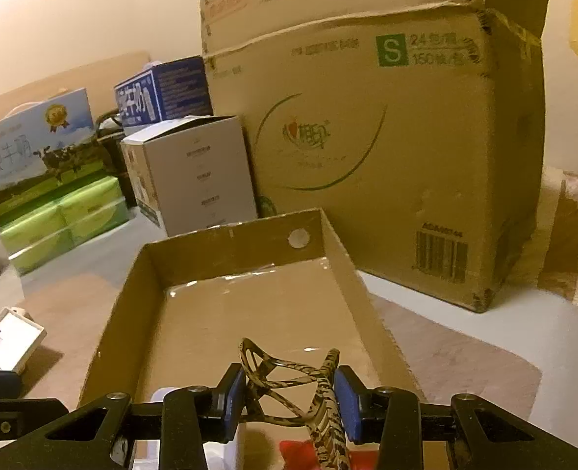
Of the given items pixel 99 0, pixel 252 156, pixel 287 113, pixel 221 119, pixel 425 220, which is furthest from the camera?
pixel 99 0

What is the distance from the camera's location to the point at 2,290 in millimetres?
522

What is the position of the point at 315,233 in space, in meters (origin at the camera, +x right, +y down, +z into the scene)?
(0.031, -0.002, 0.433)

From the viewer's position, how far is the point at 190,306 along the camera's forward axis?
1.293 ft

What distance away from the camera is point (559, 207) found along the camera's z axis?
493mm

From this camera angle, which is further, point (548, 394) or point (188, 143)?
point (188, 143)

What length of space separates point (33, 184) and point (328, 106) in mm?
596

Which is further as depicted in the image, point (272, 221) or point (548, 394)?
point (272, 221)

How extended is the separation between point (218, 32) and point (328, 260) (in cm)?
33.9

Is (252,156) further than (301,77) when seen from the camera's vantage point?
Yes

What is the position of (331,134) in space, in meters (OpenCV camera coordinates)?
(0.043, -0.104, 0.366)

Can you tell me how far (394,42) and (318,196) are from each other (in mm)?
198

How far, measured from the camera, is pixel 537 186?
410mm

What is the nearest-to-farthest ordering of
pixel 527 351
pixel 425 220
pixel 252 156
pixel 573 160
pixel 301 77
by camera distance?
pixel 527 351
pixel 425 220
pixel 301 77
pixel 252 156
pixel 573 160

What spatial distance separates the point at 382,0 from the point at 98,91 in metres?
1.798

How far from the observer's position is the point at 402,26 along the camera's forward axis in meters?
0.260

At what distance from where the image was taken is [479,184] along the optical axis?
10.68 inches

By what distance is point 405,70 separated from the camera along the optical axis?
0.277 m

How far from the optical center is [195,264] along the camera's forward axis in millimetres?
426

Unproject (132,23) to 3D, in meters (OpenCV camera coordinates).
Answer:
(-0.846, -1.195, 1.651)

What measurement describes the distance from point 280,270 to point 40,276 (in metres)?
0.447

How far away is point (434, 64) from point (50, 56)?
1.899 m

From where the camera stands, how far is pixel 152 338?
34.5 cm
